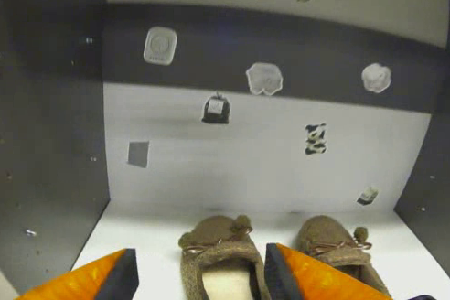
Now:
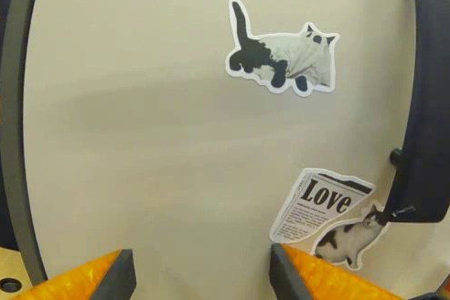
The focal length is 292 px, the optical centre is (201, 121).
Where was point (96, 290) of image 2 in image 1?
on the gripper
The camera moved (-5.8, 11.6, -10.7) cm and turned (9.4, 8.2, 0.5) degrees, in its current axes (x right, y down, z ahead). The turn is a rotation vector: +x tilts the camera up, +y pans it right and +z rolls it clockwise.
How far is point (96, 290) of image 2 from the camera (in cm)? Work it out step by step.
In image 1: it moves with the camera, so can't triangulate
Depth ≈ 9.5 cm
